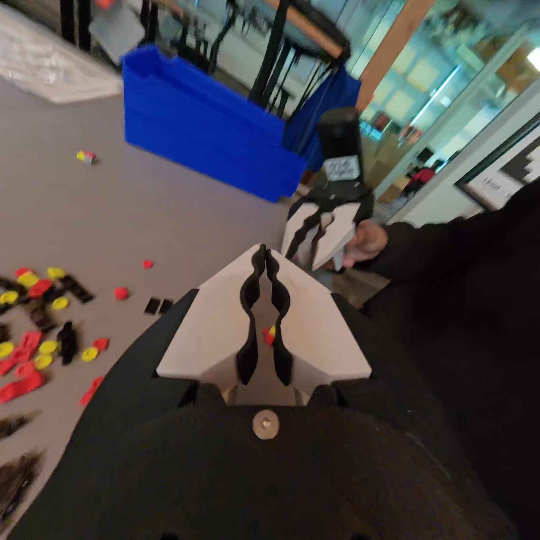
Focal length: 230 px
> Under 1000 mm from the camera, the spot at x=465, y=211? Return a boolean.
false
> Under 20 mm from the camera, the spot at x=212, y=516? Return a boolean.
false
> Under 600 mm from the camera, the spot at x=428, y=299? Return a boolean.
true
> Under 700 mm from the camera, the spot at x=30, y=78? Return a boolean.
true
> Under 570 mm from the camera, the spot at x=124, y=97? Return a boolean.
true
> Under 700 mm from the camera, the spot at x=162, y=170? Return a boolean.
true
